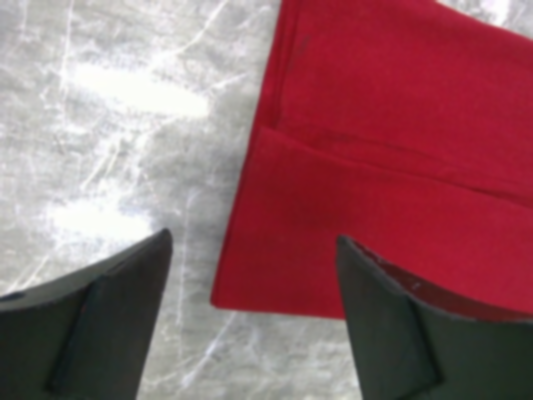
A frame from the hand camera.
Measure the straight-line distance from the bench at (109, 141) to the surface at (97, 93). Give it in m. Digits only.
0.029
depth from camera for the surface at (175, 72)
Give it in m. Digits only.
0.202
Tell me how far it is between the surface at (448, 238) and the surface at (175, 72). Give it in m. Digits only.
0.241
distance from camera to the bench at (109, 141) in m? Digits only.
0.202
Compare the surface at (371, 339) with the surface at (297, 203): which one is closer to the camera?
surface at (371, 339)
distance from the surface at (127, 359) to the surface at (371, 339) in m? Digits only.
0.078
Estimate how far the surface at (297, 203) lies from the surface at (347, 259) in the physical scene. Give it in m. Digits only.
0.109
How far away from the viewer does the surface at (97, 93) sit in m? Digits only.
0.195
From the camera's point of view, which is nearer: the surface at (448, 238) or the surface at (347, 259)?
surface at (347, 259)
